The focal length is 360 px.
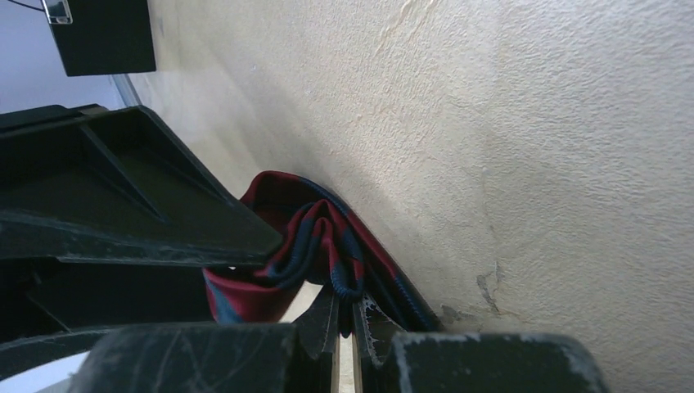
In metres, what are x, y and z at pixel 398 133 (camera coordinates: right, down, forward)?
(0.015, -0.021, 0.113)

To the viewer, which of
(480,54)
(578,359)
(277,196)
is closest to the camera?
(578,359)

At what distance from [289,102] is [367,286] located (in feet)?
0.298

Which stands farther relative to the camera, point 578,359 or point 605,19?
point 605,19

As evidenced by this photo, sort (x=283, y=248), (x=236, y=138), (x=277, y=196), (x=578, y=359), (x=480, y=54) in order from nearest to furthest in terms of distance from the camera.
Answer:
(x=578, y=359) → (x=480, y=54) → (x=283, y=248) → (x=277, y=196) → (x=236, y=138)

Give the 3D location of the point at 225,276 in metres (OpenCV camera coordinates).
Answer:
(-0.043, 0.025, 0.119)

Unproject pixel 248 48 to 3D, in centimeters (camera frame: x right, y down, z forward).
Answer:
(-5.4, -7.9, 18.3)

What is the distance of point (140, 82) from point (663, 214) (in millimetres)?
554

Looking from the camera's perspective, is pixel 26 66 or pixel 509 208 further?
pixel 26 66

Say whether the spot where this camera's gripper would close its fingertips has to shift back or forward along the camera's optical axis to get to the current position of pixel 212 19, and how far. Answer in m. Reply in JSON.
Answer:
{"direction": "forward", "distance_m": 0.066}

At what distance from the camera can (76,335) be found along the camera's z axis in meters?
0.123

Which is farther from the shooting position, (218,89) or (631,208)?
(218,89)

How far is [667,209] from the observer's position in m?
0.063

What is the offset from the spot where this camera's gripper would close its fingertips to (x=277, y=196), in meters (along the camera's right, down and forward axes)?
(-0.031, -0.038, 0.013)

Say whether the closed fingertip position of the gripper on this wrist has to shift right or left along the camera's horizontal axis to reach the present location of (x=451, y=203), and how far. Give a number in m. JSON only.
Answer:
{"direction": "right", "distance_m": 0.031}

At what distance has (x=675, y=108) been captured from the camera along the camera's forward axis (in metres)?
0.059

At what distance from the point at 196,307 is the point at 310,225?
5.5cm

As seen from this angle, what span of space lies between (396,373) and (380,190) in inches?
3.65

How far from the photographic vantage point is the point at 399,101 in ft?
0.357

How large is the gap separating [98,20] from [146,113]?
262 mm

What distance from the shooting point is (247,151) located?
0.222 metres

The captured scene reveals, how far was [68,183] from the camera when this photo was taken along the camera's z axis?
0.118 metres

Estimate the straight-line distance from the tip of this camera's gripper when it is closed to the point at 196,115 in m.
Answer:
0.224

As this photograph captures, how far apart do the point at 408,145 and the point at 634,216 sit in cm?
6.0

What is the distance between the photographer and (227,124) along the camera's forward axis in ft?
0.783

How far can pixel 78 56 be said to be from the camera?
12.64 inches

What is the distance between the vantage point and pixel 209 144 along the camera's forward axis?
288 millimetres
